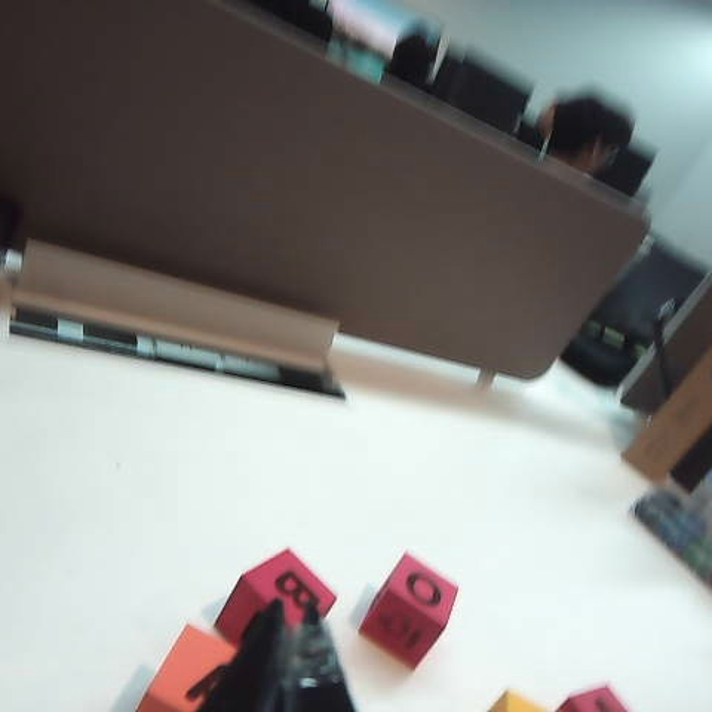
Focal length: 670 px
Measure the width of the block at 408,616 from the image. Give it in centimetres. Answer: about 5.3 cm
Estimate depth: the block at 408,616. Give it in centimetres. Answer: about 49.7 cm
